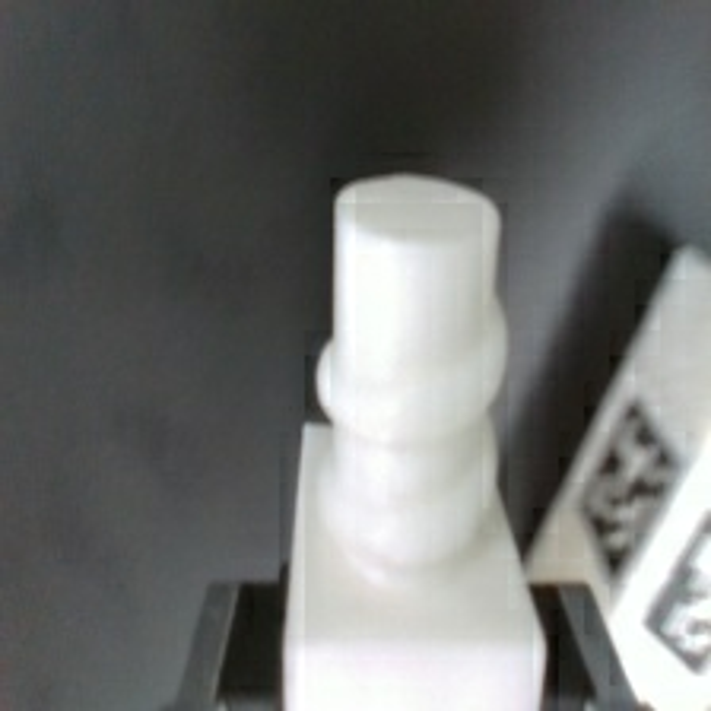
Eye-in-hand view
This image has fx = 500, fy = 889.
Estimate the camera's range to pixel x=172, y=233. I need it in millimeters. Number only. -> 111
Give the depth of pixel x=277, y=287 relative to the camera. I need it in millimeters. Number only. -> 115
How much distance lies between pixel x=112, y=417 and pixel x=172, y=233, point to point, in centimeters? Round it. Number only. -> 3
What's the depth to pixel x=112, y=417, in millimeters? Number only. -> 120
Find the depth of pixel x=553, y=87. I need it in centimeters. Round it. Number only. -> 11
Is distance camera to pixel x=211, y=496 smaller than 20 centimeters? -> yes
